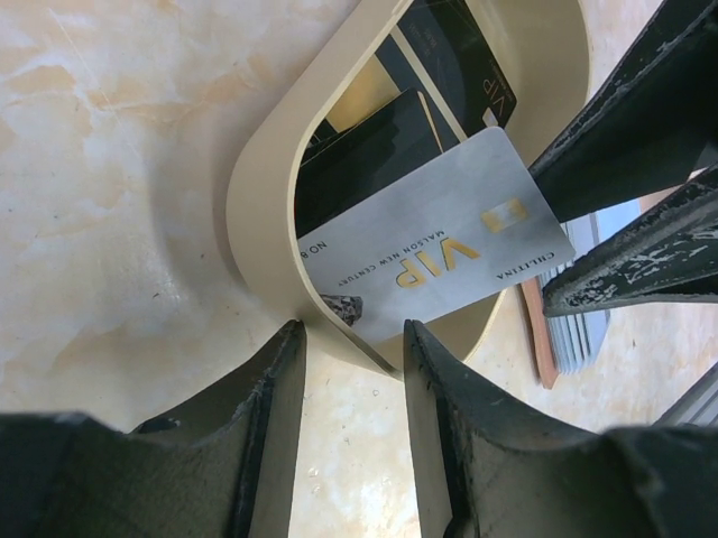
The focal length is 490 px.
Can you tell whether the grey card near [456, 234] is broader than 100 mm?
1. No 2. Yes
1
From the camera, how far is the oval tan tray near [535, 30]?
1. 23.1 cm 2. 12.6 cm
1
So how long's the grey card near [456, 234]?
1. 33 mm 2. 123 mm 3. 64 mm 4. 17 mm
3
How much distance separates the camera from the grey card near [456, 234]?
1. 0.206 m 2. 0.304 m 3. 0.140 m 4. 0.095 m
3
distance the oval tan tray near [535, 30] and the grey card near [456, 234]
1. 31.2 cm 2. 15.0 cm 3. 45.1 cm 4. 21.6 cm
2
